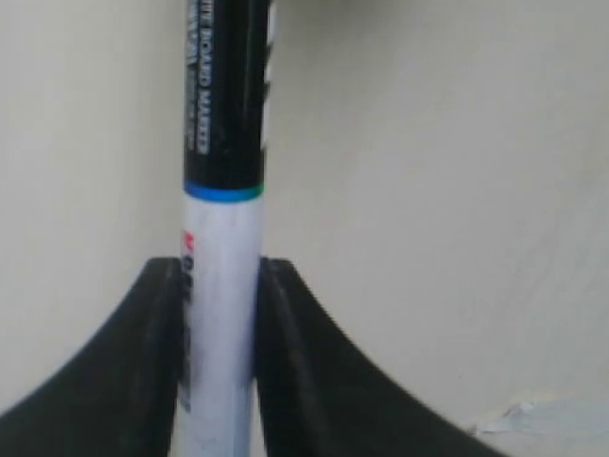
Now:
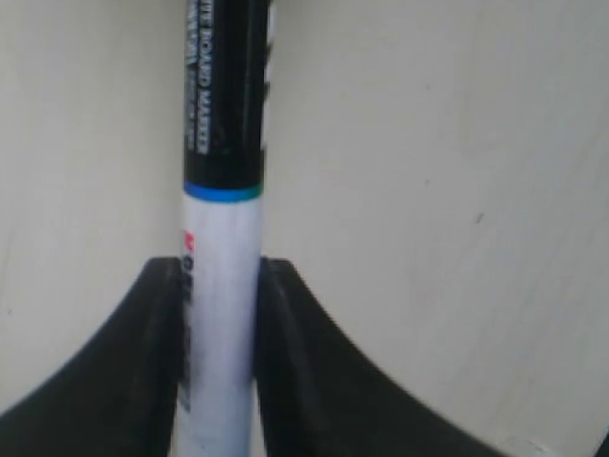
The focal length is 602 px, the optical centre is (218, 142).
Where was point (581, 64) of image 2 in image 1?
out of view
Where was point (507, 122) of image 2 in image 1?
out of view
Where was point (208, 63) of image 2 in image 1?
moved
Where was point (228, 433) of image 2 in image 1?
moved
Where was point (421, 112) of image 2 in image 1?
out of view
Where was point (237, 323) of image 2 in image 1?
moved
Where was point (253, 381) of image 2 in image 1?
on the gripper
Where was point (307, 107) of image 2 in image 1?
out of view
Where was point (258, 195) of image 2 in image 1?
moved
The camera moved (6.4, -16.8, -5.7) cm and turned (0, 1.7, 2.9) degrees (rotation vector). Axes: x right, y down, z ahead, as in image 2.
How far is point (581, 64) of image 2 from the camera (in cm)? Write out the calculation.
Same point in image 1: out of view, so can't triangulate
Depth by eye ≈ 14.7 cm
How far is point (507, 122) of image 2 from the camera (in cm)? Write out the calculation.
Same point in image 1: out of view, so can't triangulate
Depth by eye ≈ 15.3 cm
